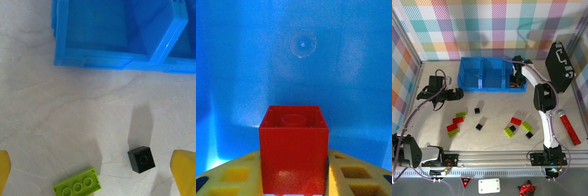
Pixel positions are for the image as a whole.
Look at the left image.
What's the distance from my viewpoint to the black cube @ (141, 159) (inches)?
The black cube @ (141, 159) sits about 9.9 inches away.
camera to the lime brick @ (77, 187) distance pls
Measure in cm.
About 22.4 centimeters from the camera.
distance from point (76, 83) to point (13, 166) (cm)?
Roughly 15.1 centimeters in a straight line.
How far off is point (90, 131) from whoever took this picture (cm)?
I'd say 25.6 centimeters.
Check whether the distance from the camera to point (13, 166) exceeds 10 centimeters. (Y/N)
Y
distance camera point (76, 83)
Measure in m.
0.263 meters.
